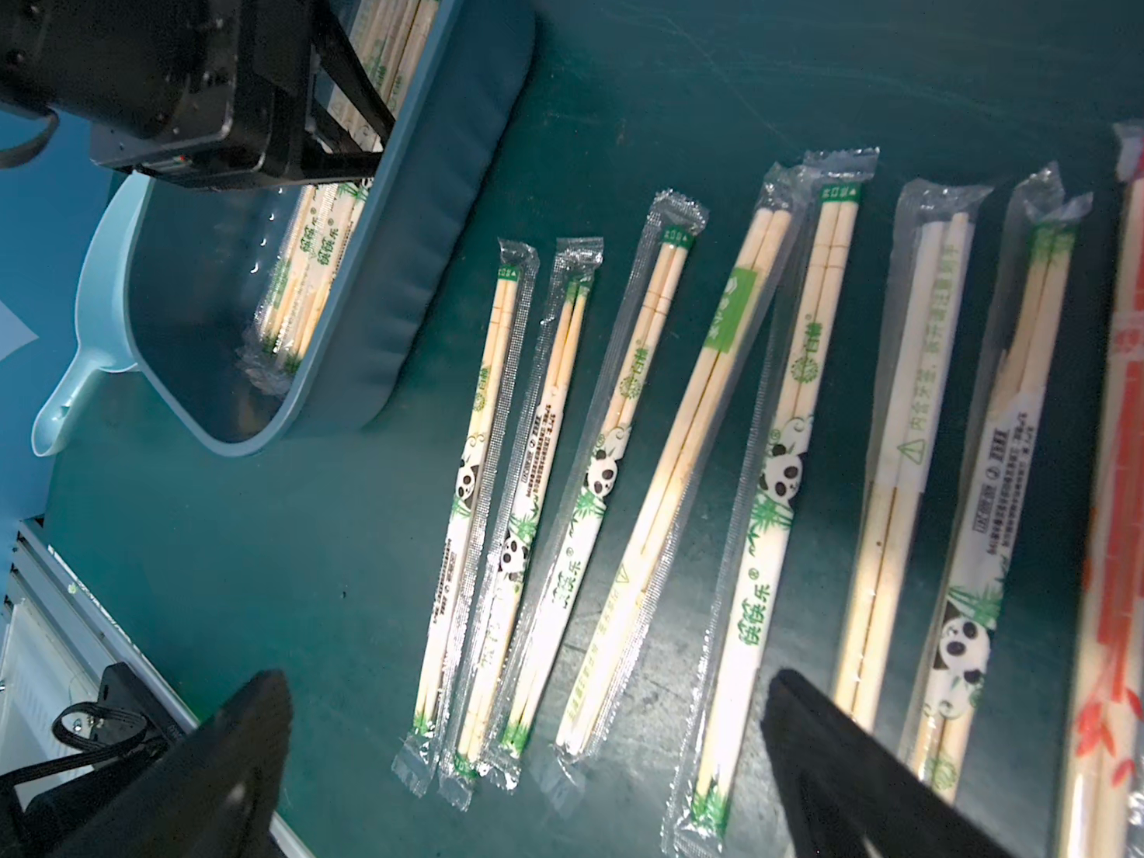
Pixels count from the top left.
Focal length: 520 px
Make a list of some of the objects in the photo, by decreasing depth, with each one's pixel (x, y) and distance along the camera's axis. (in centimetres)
light blue plastic scoop: [104, 345], 38.4 cm
wrapped disposable chopsticks: [415, 764], 24.2 cm
wrapped disposable chopsticks: [576, 262], 21.8 cm
wrapped disposable chopsticks: [673, 220], 19.8 cm
wrapped disposable chopsticks: [612, 653], 19.8 cm
wrapped disposable chopsticks: [934, 224], 15.8 cm
wrapped disposable chopsticks: [1017, 352], 14.5 cm

